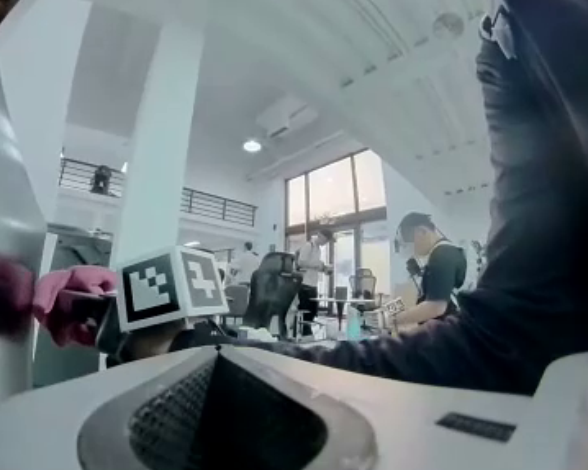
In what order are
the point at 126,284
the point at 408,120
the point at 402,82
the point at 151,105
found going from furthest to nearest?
the point at 408,120 → the point at 402,82 → the point at 151,105 → the point at 126,284

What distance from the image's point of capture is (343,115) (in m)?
2.234

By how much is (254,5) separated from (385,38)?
3.298 ft

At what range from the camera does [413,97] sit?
2.285m

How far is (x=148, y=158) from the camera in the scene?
2.483 ft

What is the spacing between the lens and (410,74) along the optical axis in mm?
1800

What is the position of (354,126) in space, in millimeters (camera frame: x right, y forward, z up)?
(629, 2401, 1040)

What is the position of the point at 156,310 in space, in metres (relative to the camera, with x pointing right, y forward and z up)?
(-0.111, 0.181, -0.066)

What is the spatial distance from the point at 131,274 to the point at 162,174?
0.743m

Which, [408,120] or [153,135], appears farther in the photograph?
[408,120]

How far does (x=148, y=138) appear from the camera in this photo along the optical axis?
758 mm

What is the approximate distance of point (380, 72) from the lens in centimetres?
194.6

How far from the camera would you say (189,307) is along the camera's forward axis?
186mm

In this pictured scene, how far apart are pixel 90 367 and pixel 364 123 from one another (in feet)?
9.191

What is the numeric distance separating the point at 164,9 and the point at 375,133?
2.186 m

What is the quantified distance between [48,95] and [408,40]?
10.010 feet

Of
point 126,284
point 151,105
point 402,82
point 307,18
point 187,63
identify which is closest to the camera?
point 126,284

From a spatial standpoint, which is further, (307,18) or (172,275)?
(307,18)

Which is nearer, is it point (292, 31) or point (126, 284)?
point (126, 284)

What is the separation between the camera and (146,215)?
2.434ft

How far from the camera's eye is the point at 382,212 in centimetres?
566.7

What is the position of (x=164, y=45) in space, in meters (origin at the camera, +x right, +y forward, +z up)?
(-0.514, 0.823, 0.858)

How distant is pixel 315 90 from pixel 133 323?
2.156 m
